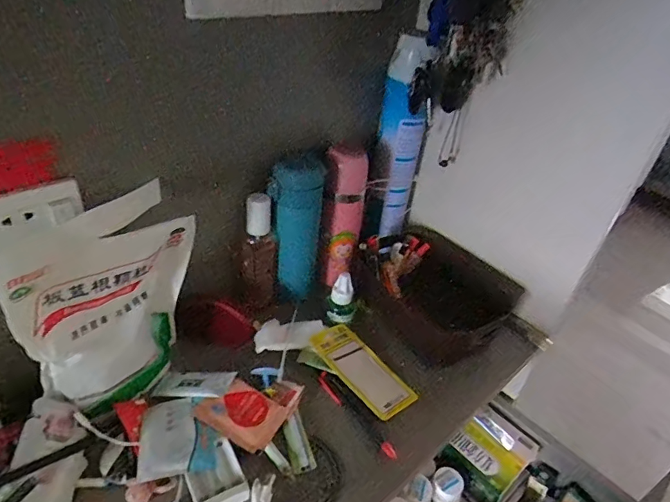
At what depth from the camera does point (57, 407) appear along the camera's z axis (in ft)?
1.465

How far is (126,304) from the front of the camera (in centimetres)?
47.4

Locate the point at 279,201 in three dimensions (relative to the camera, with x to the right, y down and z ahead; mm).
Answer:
(-69, -62, 576)

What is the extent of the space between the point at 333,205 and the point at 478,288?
25.2 cm

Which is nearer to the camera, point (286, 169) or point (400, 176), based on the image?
point (286, 169)

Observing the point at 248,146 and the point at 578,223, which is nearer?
the point at 248,146

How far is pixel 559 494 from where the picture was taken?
0.655 meters

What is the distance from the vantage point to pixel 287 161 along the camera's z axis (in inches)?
21.96

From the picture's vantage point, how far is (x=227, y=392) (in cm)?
50.3

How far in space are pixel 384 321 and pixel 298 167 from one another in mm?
261

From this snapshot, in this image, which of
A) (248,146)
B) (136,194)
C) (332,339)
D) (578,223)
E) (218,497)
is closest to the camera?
(218,497)

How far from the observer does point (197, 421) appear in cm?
47.3

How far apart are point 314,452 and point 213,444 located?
103 millimetres

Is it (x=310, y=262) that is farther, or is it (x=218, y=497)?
(x=310, y=262)

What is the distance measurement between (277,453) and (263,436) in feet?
0.075

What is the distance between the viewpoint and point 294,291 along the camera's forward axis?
0.636 m

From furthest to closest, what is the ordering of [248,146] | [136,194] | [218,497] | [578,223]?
[578,223], [248,146], [136,194], [218,497]

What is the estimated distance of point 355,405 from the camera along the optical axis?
53.1 cm

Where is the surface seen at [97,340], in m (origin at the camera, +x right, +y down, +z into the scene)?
(-0.232, 0.088, 0.455)

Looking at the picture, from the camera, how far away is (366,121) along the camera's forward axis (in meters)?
0.622

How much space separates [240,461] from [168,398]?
110 mm

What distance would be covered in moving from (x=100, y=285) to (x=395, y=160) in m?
0.422

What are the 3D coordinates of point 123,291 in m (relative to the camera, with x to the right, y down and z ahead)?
(-0.209, 0.040, 0.460)
